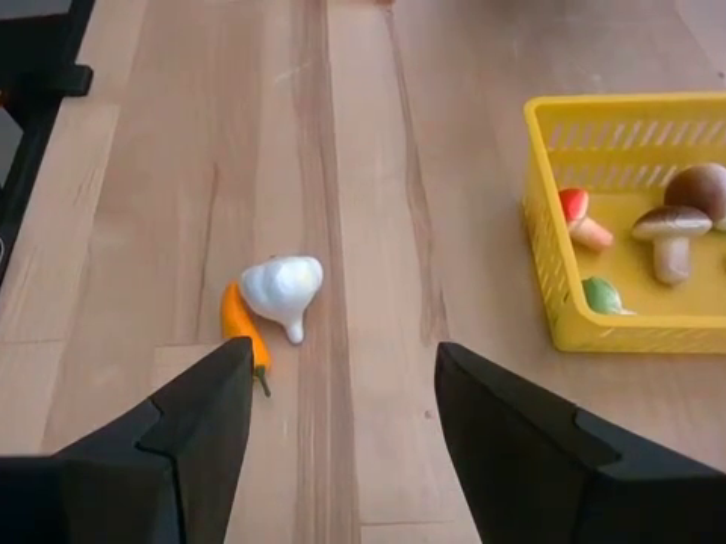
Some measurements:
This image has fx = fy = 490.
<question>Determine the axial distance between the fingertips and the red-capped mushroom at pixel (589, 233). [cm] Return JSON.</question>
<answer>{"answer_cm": 12.8}</answer>
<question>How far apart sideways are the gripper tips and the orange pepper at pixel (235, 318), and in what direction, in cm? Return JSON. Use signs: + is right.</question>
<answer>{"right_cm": -4.2}</answer>
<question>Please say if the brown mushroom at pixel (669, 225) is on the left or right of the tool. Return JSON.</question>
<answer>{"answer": "right"}</answer>
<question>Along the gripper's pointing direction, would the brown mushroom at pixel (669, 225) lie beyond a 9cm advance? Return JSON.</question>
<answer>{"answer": true}</answer>
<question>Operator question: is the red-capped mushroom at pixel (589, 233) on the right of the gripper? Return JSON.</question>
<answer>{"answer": true}</answer>
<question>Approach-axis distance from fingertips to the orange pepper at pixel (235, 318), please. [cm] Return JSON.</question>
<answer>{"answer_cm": 11.1}</answer>
